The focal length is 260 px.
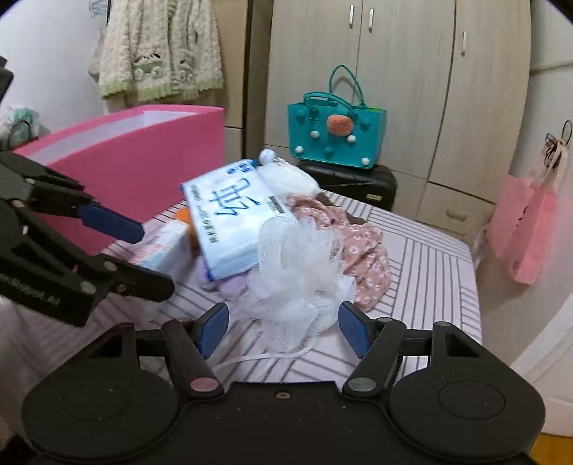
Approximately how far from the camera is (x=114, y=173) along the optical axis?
0.730 feet

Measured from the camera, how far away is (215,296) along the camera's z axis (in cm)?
20.9

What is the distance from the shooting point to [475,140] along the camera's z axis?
0.76m

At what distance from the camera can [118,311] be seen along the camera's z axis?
0.18 meters

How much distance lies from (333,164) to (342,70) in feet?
1.25

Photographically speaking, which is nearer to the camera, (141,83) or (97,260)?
(97,260)

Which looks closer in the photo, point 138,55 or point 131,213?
point 131,213

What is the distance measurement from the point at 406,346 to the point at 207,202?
197 mm

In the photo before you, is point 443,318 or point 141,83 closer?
point 443,318

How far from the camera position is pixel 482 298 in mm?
816

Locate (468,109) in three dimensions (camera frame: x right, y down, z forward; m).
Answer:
(0.695, -0.516, 0.712)

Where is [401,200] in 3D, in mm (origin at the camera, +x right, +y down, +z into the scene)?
(498, -199, 1027)

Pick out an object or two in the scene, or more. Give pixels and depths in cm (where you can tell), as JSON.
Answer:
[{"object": "white mesh bath pouf", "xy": [297, 272]}, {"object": "black suitcase", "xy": [354, 182], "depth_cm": 83.1}, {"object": "teal bag", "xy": [336, 136], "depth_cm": 79.9}]

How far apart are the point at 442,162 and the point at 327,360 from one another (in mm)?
1008

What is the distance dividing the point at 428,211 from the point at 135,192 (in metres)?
1.08

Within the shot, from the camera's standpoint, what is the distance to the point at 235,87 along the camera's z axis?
1.09m

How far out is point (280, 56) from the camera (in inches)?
33.52

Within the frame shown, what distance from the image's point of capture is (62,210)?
0.450ft
